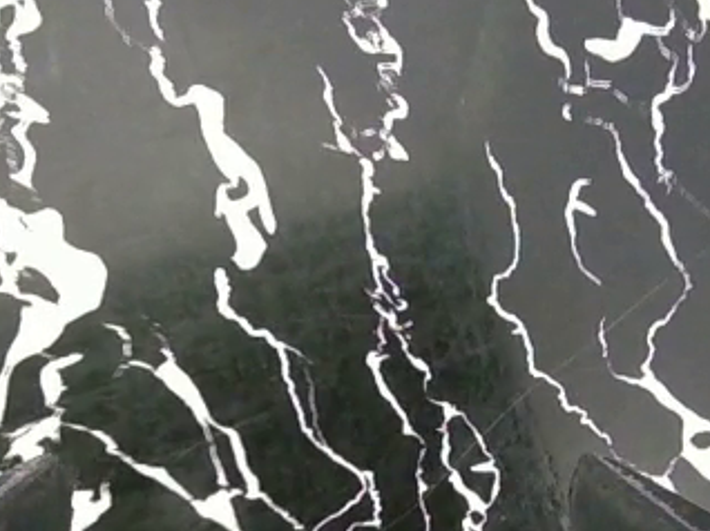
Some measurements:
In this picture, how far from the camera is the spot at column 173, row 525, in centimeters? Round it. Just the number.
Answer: 20
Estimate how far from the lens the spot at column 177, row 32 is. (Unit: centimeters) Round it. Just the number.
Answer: 24
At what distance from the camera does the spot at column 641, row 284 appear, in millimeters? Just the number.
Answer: 220
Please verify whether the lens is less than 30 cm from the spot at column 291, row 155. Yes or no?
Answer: Yes.
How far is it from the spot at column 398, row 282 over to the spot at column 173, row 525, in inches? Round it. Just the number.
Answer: 3
